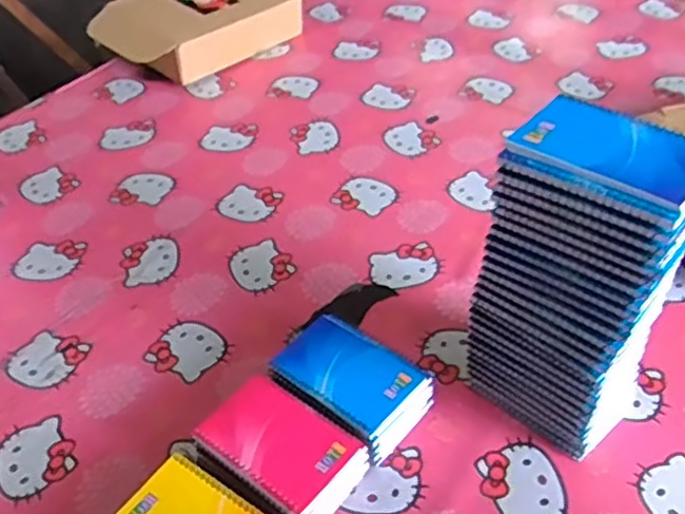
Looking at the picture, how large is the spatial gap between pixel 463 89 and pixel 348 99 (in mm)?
188

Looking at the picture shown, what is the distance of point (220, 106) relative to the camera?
1.173m

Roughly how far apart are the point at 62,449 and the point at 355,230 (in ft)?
1.396

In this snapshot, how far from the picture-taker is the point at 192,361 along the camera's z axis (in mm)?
768

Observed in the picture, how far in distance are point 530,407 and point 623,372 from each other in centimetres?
9.8

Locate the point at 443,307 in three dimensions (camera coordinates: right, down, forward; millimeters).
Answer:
(115, 58, 804)

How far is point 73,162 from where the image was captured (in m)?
1.076

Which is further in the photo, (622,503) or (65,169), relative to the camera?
(65,169)

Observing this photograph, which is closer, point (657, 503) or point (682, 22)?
point (657, 503)

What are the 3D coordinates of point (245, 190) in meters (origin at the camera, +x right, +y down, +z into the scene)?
(-0.136, -0.092, 0.989)

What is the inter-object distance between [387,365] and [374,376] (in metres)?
0.018

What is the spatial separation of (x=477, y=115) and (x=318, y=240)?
37.5 cm

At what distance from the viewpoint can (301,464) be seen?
1.983ft

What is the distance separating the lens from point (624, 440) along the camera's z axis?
0.666 meters

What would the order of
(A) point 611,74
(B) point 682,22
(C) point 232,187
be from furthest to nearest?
1. (B) point 682,22
2. (A) point 611,74
3. (C) point 232,187

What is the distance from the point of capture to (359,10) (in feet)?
4.529

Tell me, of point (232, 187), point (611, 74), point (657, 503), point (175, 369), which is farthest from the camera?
point (611, 74)

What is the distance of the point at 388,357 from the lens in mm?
687

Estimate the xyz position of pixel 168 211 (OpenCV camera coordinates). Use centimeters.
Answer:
(-23.9, -6.2, 97.1)

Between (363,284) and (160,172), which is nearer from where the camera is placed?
(363,284)

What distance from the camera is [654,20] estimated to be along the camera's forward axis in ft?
4.316

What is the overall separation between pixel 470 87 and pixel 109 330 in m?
0.690

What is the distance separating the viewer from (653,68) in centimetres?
118.5
